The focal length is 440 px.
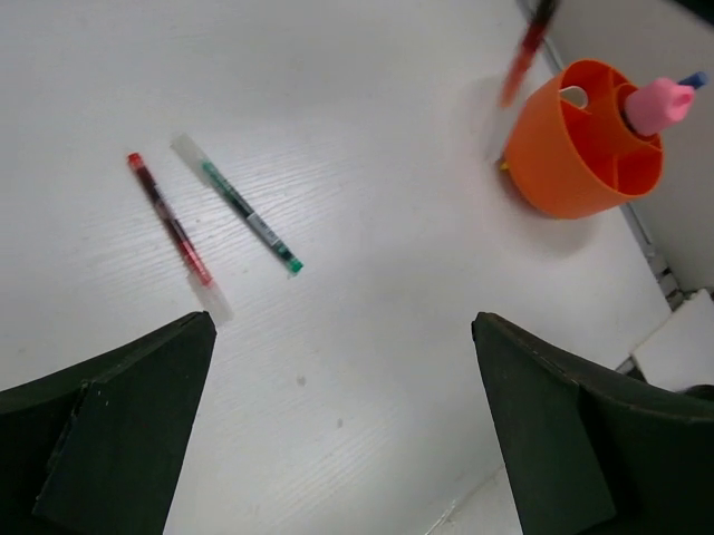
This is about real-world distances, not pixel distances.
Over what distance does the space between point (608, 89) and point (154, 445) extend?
1.660 feet

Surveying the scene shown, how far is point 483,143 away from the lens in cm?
48.0

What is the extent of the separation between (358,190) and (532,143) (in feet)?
0.594

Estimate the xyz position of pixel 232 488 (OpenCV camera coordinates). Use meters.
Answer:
(-0.089, 0.150, 0.303)

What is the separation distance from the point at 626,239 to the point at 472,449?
0.348 metres

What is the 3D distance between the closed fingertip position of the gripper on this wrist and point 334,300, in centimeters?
21.7

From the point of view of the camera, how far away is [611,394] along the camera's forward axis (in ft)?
0.255

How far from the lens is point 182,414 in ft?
0.408

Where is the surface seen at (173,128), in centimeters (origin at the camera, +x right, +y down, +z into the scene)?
(-14.7, -11.5, 34.2)

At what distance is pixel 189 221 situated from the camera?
1.087 feet

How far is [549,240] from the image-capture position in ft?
1.604

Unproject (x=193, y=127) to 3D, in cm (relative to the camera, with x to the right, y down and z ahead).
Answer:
(-13.4, -11.8, 34.9)

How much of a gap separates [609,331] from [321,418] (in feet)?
1.166

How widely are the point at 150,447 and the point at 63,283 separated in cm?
23.8

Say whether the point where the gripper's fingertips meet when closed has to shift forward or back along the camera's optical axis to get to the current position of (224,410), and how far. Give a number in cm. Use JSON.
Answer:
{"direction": "forward", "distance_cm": 16.3}

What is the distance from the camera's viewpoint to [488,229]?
17.88 inches

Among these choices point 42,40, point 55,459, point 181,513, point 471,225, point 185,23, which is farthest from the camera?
point 471,225

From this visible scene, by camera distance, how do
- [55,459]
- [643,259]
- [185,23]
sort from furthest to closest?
[643,259] > [185,23] > [55,459]

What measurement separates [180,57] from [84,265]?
0.189 m

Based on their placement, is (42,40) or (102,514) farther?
(42,40)

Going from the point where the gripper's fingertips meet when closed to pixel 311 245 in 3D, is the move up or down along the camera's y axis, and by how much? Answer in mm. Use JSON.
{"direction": "up", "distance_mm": 40}

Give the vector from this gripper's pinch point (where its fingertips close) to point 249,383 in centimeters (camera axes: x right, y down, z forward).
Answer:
(-7.6, 6.6, 17.4)

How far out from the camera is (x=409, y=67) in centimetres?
46.0

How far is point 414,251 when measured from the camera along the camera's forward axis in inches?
16.14

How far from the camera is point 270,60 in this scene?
1.287ft

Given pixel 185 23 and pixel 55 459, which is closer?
pixel 55 459

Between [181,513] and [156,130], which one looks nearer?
[181,513]
